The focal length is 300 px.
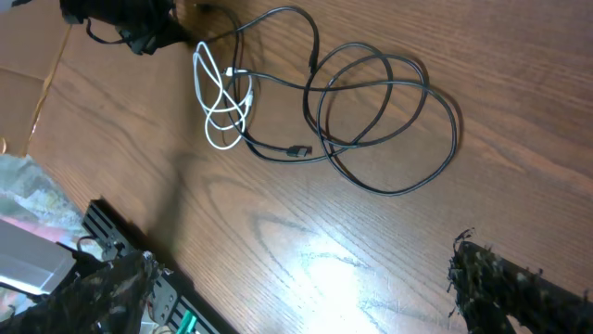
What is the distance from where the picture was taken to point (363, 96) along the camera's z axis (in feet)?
1.292

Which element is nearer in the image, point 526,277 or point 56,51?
point 526,277

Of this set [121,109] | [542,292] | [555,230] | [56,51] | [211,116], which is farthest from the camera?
[56,51]

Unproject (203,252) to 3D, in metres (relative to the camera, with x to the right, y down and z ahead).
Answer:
(-0.149, 0.144, 0.494)

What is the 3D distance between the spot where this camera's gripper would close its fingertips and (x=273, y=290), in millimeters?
366

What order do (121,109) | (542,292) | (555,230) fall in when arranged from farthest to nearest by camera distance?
(121,109) > (555,230) > (542,292)

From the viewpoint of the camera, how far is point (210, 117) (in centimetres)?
50.8

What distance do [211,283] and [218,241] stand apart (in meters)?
0.068

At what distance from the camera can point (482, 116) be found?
33.2 centimetres

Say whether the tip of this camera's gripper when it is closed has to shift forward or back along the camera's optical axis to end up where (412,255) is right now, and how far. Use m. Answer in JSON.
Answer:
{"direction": "forward", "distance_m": 0.257}

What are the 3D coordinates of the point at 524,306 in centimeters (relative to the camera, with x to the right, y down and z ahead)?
(5.1, 3.1, 6.5)

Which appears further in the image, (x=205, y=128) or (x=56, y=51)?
(x=56, y=51)

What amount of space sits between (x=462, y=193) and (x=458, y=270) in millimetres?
280

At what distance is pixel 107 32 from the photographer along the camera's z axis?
0.669 meters

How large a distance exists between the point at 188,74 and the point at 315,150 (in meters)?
0.290

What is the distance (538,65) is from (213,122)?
0.437 m

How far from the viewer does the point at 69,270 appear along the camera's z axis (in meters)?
0.388

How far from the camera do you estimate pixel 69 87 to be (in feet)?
2.360

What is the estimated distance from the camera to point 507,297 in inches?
2.79

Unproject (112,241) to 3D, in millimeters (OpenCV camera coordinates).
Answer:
(-336, 141, 553)

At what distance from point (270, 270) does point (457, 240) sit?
0.817 feet

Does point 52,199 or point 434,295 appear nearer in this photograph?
point 434,295

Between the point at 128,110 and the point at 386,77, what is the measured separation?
511 mm

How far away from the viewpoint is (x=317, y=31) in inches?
16.96

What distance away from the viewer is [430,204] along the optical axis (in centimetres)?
34.8

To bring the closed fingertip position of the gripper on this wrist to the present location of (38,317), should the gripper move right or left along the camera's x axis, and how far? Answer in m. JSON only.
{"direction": "left", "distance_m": 0.050}

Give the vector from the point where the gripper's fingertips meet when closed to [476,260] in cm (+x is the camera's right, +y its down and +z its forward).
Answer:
(5.1, -0.9, -1.3)
